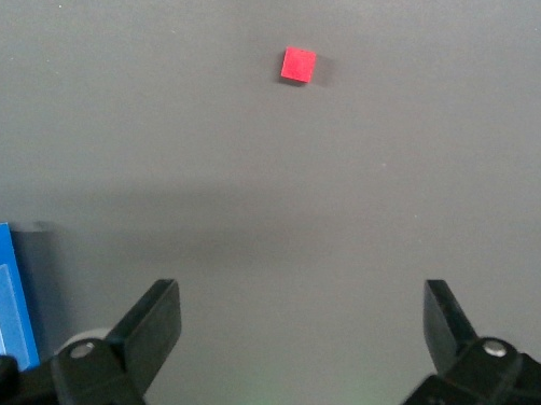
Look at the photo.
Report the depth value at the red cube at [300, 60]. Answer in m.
0.519

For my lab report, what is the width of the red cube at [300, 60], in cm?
3.7

